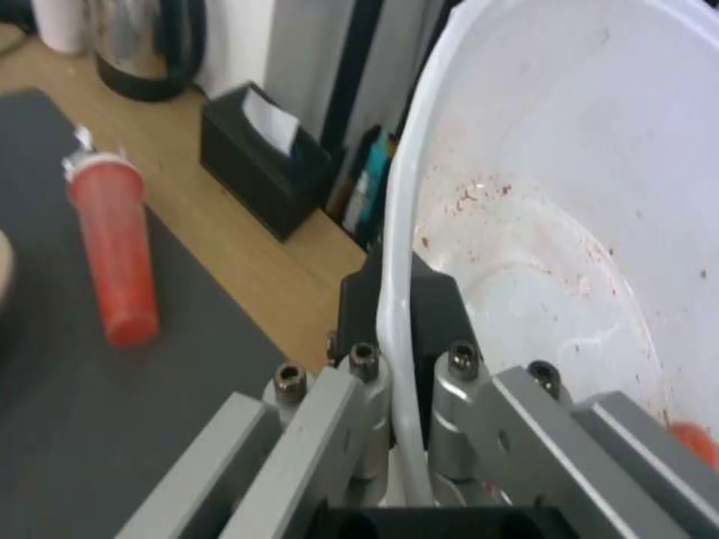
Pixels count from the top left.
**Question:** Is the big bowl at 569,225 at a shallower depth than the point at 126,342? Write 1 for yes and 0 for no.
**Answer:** 1

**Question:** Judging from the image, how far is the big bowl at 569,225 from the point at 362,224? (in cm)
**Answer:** Measured in 3D, the distance from the big bowl at 569,225 to the point at 362,224 is 83 cm.

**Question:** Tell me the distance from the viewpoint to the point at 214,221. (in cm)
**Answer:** In camera coordinates, the point at 214,221 has a depth of 60 cm.

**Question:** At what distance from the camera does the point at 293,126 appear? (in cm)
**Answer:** The point at 293,126 has a depth from the camera of 61 cm.

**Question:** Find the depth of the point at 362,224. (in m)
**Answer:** From the lens, the point at 362,224 is about 1.02 m away.

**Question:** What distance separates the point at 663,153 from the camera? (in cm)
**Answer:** Looking through the camera, the point at 663,153 is about 18 cm away.

